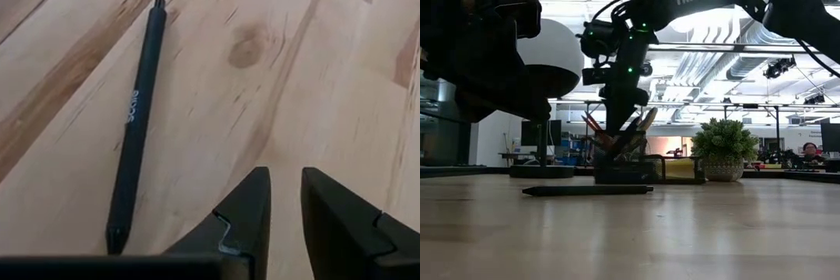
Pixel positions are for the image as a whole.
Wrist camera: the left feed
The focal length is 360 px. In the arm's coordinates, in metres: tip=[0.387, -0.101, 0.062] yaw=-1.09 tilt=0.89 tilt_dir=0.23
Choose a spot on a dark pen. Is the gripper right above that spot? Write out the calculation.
Dark pen: pixel (133, 131)
Going straight down, the gripper lands at: (233, 235)
Error right in the image ≈ -0.052 m
Error up in the image ≈ 0.044 m
Image right, in the arm's axes = (cos(yaw), sin(yaw)) = (cos(-1.09), sin(-1.09)) = (0.462, -0.887)
Image up, in the arm's axes = (-sin(yaw), cos(yaw)) = (0.887, 0.462)
Move = error right × image right + error up × image up = -0.052 × (0.462, -0.887) + 0.044 × (0.887, 0.462) = (0.015, 0.066) m
Target = tip + move = (0.387, -0.101) + (0.015, 0.066) = (0.402, -0.035) m
Length of the move = √(0.015² + 0.066²) = 0.068 m
Lined up (within 0.02 m)? 0.068 ≥ 0.02, so no
